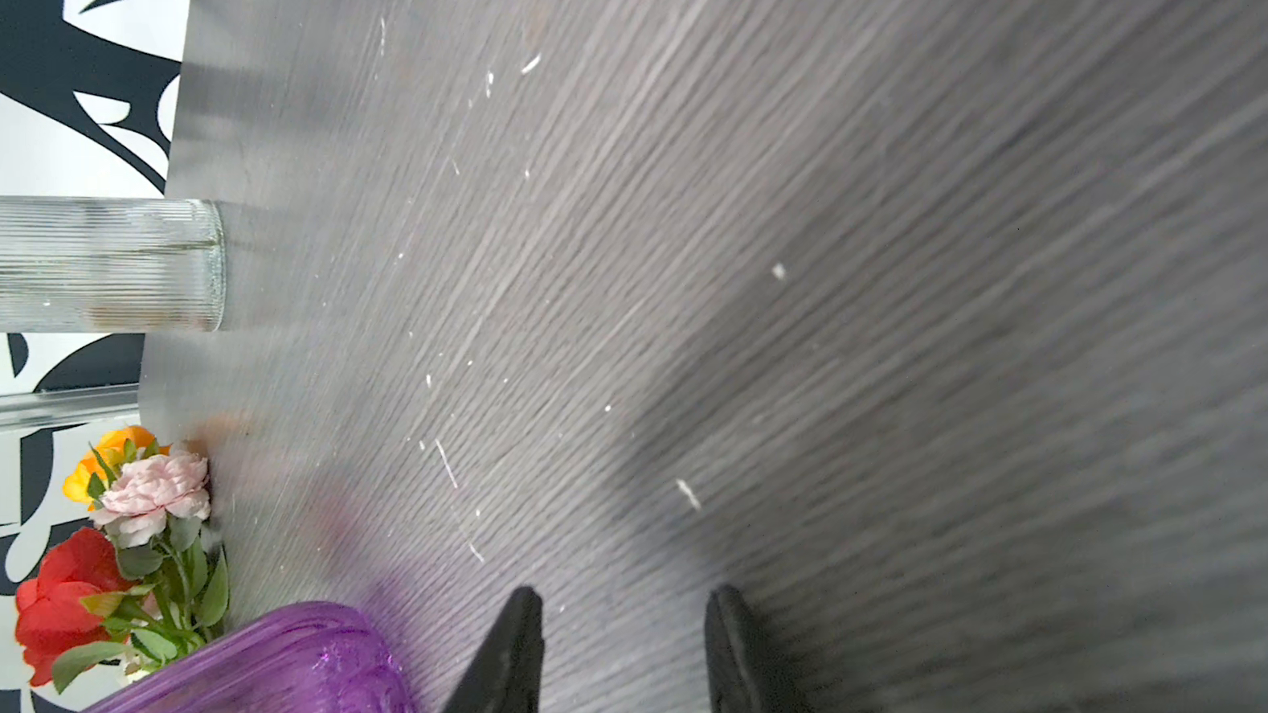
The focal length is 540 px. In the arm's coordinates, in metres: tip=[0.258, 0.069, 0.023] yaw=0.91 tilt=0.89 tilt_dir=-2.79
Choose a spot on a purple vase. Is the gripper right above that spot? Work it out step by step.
Purple vase: pixel (284, 702)
Where the gripper would land: (679, 581)
Offset right in the image ≈ -0.130 m
Offset up in the image ≈ -0.072 m
Image right, in the arm's axes = (cos(yaw), sin(yaw)) = (cos(0.91), sin(0.91)) = (0.614, 0.790)
Image up, in the arm's axes = (-sin(yaw), cos(yaw)) = (-0.790, 0.614)
Move = offset right × image right + offset up × image up = -0.130 × (0.614, 0.790) + (-0.072) × (-0.790, 0.614) = (-0.023, -0.147) m
Goal = tip + move = (0.258, 0.069) + (-0.023, -0.147) = (0.235, -0.078) m
Distance to move = √((-0.023)² + (-0.147)²) = 0.149 m
Lined up (within 0.02 m)? 0.149 ≥ 0.02, so no
